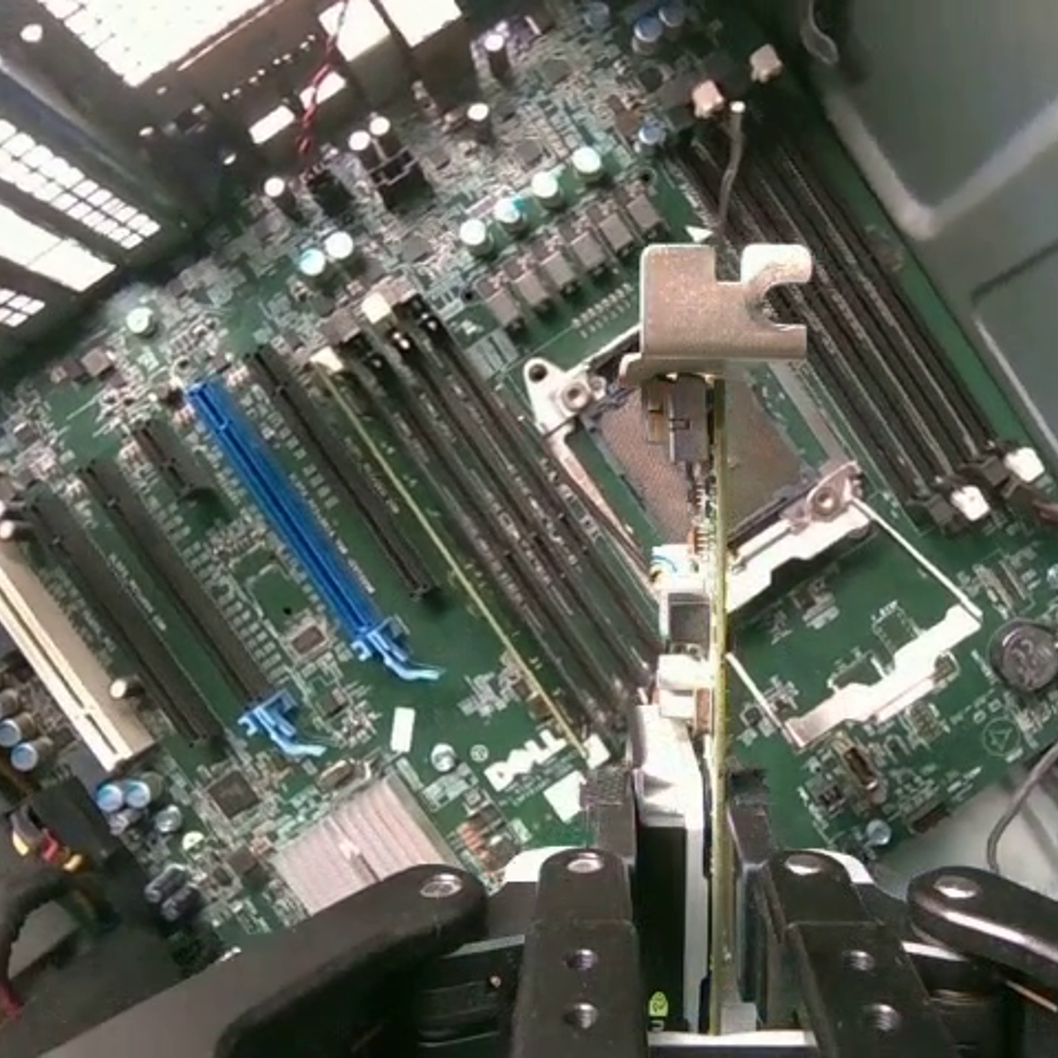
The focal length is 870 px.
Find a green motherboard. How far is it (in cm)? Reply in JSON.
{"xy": [389, 364], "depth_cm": 26.5}
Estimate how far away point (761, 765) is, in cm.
27.7
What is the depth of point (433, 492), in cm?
26.9
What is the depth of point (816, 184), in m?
0.27
